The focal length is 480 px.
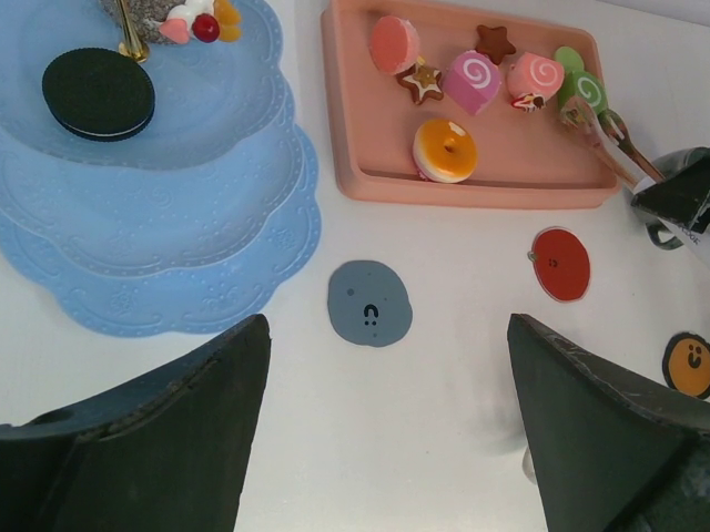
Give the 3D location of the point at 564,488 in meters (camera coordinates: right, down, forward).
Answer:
(0.045, 0.048, 0.099)

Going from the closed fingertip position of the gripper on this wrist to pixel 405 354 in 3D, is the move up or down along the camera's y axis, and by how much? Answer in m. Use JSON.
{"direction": "down", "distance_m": 0.069}

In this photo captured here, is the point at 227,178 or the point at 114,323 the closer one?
the point at 227,178

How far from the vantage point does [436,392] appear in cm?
46.6

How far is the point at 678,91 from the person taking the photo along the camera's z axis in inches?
25.78

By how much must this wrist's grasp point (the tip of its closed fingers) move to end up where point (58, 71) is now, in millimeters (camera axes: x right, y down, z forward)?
(-148, -108, 82)

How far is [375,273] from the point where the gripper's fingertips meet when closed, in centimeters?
32.9

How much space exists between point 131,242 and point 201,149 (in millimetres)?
116

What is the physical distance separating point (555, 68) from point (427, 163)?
0.21m

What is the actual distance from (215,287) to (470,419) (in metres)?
0.28

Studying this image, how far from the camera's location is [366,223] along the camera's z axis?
48.8cm

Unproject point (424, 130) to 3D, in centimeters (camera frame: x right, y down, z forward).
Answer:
(7.0, -13.6, 47.1)

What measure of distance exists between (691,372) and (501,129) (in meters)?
0.38

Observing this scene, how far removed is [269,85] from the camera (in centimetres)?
26.9

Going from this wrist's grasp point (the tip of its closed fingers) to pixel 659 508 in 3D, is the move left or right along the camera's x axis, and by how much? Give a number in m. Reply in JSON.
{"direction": "right", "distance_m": 0.032}

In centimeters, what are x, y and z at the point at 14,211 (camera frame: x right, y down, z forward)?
(-20.8, -3.4, 30.9)

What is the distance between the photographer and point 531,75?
0.52 meters

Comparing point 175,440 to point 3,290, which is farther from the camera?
point 3,290

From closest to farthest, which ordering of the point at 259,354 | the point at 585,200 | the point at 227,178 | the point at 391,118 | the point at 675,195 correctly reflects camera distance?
1. the point at 259,354
2. the point at 227,178
3. the point at 675,195
4. the point at 391,118
5. the point at 585,200

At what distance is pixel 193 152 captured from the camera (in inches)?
9.58

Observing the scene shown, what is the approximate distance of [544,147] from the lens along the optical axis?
54.8 cm

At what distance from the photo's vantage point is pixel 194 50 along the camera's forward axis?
0.27 meters

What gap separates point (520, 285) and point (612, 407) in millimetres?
463

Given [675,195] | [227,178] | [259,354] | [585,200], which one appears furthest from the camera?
[585,200]

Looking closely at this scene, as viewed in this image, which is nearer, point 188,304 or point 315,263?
point 188,304

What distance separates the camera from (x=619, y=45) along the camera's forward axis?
64.4cm

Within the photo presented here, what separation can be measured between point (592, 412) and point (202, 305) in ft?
1.25
